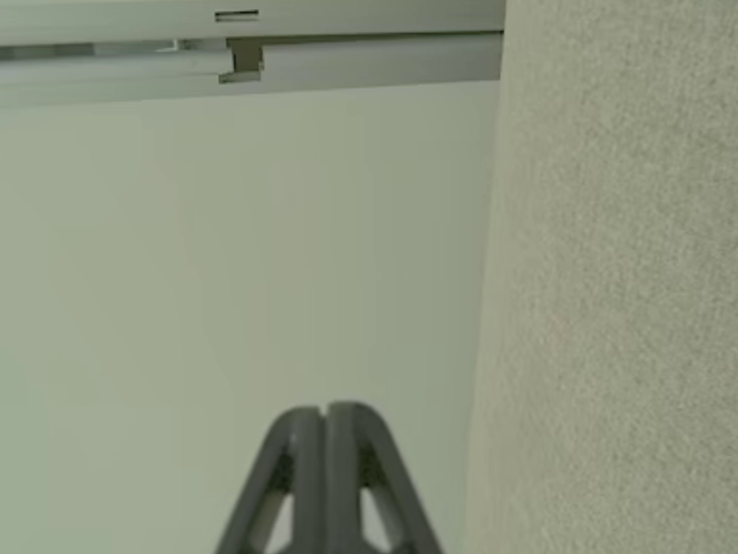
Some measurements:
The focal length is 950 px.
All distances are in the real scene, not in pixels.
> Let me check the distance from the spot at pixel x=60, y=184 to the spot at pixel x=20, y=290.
11cm
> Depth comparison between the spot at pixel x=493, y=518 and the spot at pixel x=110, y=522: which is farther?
the spot at pixel x=110, y=522
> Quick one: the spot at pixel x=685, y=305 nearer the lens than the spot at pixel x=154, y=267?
yes
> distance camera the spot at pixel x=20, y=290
86cm
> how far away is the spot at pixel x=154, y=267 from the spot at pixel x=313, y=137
19cm
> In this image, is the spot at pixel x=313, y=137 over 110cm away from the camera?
no
